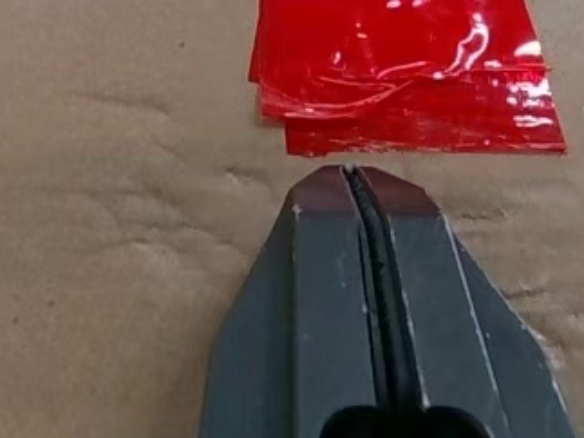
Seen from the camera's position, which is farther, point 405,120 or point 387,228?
point 405,120

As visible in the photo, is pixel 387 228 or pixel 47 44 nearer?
pixel 387 228

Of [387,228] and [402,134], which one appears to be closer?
[387,228]

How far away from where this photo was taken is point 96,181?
4.25 inches

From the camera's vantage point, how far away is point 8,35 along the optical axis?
120 millimetres

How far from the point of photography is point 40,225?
10.3cm

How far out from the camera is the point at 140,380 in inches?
3.72

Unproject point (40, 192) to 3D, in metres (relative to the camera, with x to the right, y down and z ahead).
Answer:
(-0.037, -0.004, 0.106)

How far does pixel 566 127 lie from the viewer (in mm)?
120

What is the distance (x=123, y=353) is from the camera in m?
0.096

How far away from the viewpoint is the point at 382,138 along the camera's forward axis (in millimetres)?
117

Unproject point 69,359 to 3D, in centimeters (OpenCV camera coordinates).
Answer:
(-2.9, 1.8, 9.5)

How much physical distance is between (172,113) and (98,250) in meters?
0.027

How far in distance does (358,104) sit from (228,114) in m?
0.022

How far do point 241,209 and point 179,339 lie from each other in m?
0.022

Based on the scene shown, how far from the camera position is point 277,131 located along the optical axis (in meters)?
0.115

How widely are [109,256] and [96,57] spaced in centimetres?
3.7

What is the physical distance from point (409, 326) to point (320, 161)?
5.1cm

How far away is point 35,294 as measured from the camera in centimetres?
9.8

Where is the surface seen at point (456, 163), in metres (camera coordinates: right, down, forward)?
(0.027, -0.009, 0.116)

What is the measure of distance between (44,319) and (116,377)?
13 mm
